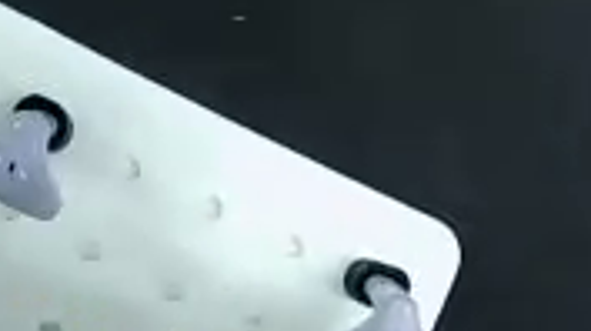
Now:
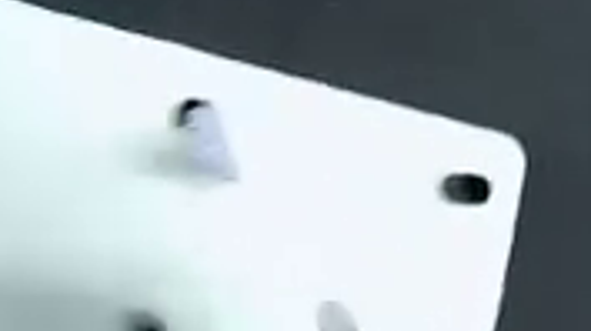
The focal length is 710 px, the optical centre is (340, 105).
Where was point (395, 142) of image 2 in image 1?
[298, 203]
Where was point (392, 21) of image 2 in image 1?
[321, 51]
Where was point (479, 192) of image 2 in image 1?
[392, 286]
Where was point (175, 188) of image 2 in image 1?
out of view
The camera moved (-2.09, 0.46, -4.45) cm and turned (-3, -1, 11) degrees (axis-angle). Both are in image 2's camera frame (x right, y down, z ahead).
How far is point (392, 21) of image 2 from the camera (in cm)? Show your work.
In image 1: (321, 51)
Lens distortion: small
Without the rotation = (321, 51) rotated by (3, 1, -11) degrees = (320, 17)
Disparity in x = 320 - 392 = -72 px
Pixels from centre = 320 - 340 = -20 px
Depth = (focal length * move right - pixels from centre * move ahead) / disparity = (710 * (-2.09) - (-20) * (-4.45)) / (-72) = (-1483.9 - 89) / (-72) = -1572.9 / (-72) = 21.8 cm
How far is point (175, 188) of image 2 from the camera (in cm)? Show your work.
In image 1: out of view, so can't triangulate
Depth ~ 19.0 cm
